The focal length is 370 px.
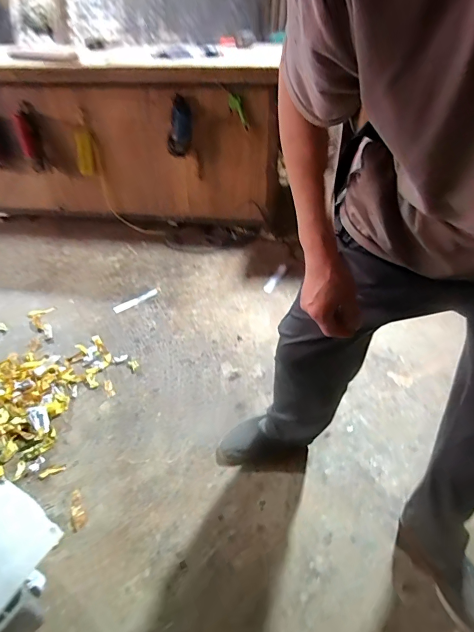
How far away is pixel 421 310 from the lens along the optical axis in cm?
61.2

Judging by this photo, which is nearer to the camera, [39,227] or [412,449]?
[412,449]

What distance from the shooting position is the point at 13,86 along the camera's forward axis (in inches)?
69.96

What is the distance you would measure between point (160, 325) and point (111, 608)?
96.5 centimetres

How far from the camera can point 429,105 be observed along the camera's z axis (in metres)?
0.232

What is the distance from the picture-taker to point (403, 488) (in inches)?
39.64

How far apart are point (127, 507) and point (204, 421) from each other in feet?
1.063

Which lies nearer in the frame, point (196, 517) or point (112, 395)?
point (196, 517)

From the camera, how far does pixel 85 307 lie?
1682 mm

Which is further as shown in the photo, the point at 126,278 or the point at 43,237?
the point at 43,237

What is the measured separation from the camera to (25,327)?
1598mm

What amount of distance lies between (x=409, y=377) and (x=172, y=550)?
3.071 feet

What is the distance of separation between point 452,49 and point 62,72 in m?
2.082

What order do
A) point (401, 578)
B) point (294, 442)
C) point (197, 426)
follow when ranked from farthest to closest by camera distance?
point (197, 426) > point (294, 442) > point (401, 578)

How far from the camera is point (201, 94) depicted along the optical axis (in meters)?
1.629

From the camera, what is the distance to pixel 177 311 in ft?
5.420

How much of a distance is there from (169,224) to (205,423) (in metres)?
1.391

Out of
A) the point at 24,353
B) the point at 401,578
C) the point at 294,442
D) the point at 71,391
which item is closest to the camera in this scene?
the point at 401,578

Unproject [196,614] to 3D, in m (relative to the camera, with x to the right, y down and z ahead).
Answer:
(-0.090, 0.652, 0.816)

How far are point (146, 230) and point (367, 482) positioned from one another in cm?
172.8

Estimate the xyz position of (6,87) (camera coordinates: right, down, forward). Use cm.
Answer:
(-110.3, -109.1, 176.6)

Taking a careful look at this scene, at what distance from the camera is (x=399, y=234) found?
52.9cm

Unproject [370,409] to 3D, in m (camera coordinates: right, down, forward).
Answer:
(0.431, 0.302, 1.216)
